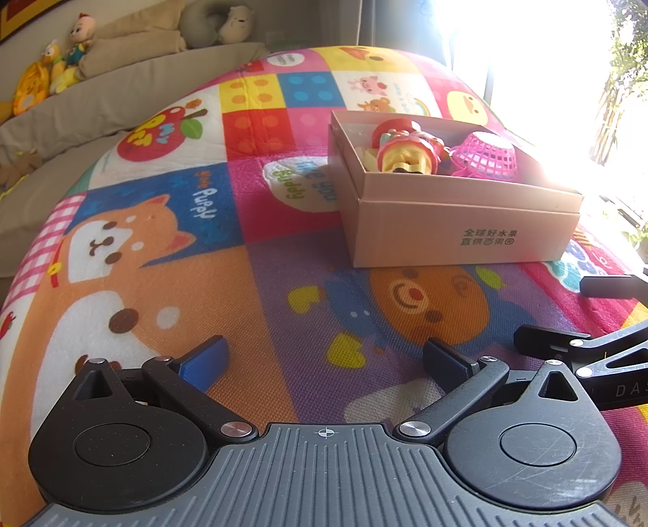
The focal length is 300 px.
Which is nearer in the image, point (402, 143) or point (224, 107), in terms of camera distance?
point (402, 143)

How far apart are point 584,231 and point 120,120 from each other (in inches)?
54.91

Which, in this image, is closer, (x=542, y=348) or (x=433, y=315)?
(x=542, y=348)

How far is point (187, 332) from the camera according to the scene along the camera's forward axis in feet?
0.535

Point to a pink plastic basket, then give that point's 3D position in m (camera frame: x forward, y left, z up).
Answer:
(486, 156), at (0.245, -0.153, 0.106)

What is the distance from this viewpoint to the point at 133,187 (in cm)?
31.5

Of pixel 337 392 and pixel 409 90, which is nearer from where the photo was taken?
pixel 337 392

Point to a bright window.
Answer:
(546, 61)

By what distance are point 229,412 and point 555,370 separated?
10.0 cm

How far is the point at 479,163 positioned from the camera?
0.814ft

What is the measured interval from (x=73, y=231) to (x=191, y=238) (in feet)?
0.526

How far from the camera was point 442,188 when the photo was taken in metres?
0.173

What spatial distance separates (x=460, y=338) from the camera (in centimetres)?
16.3

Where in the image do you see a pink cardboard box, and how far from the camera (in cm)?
[457,235], 19.3 cm

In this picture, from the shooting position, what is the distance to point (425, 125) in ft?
1.072

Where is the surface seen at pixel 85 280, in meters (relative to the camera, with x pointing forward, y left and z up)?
(0.189, 0.194, -0.010)

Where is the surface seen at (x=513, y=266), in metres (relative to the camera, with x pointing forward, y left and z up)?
(0.215, -0.156, 0.001)

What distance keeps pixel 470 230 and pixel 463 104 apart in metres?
0.511

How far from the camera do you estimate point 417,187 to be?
6.75 inches

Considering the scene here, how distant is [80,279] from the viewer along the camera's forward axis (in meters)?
0.189
